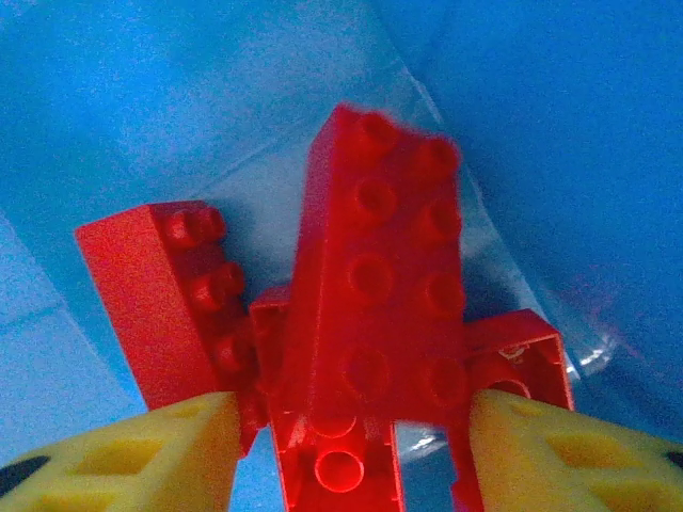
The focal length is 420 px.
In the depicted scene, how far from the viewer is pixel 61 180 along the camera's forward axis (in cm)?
12.4

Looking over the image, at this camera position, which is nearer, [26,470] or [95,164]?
[26,470]

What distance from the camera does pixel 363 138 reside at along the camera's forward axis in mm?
80

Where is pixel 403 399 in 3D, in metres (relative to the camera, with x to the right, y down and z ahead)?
(0.010, 0.024, 0.071)

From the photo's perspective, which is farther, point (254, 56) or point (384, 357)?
point (254, 56)

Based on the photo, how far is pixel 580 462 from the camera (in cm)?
7.1

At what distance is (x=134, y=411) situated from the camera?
0.135 meters

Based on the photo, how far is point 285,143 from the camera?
0.118m

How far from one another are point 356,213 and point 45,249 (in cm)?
10.8

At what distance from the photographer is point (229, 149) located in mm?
119

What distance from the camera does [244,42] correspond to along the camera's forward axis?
113mm

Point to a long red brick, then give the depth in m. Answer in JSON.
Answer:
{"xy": [374, 288], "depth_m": 0.073}

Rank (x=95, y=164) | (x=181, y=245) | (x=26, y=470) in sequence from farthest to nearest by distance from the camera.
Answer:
(x=95, y=164) → (x=181, y=245) → (x=26, y=470)

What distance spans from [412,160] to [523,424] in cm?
5.3

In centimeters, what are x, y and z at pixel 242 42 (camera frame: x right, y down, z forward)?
(-2.8, -5.9, 11.3)

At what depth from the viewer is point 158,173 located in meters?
0.122

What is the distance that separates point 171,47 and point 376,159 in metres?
0.074

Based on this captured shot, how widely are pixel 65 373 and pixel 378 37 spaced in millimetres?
141
